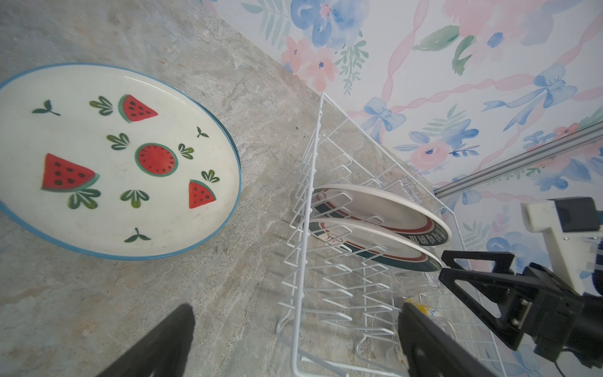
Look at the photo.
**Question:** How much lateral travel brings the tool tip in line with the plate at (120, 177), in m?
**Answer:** Left by 0.168 m.

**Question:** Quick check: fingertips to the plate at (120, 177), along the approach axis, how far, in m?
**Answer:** About 0.128 m.

